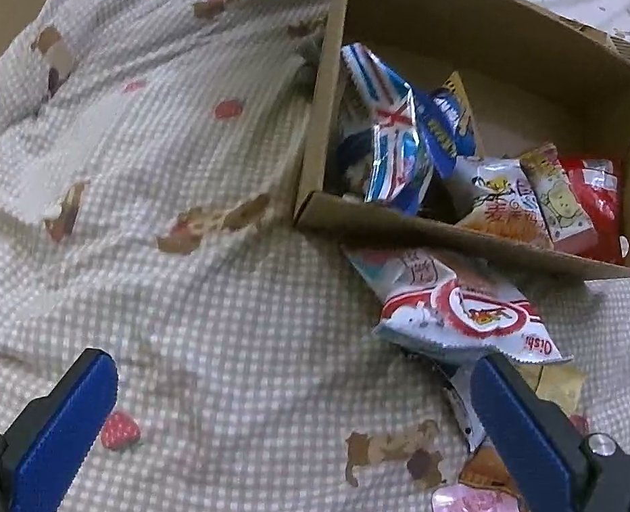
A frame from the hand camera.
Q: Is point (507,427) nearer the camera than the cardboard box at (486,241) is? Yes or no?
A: yes
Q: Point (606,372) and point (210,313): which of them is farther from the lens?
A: point (606,372)
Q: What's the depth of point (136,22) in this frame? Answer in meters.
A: roughly 0.323 m
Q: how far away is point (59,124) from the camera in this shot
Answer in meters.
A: roughly 0.289 m
